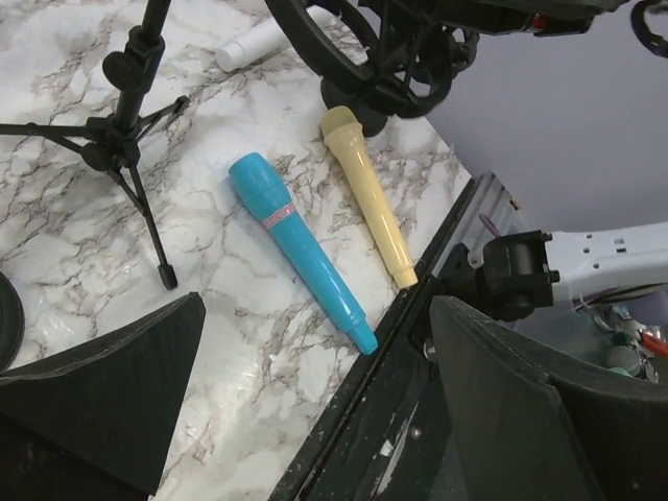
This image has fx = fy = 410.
Query: What's the distance to the spot at pixel x=519, y=125 from the camera position? Measure in m. Just the number.
Result: 0.662
Query: If you measured straight from the spot at pixel x=491, y=332 to the spot at pixel x=519, y=125 with a ruler, what would you get? Measure in m. Just the number.
Result: 0.657
Query: What is the depth value of the spot at pixel x=323, y=418? Measure in m. Just the number.
Result: 0.389
Query: Say the depth of the spot at pixel x=491, y=332. Measure in m. Just the number.
Result: 0.104
Query: Farther one, the spot at pixel x=98, y=240 or the spot at pixel x=401, y=350?
Result: spot at pixel x=401, y=350
Query: how far the spot at pixel x=401, y=350 from the spot at pixel x=427, y=372
Measure in m. Just the number.
Result: 0.044
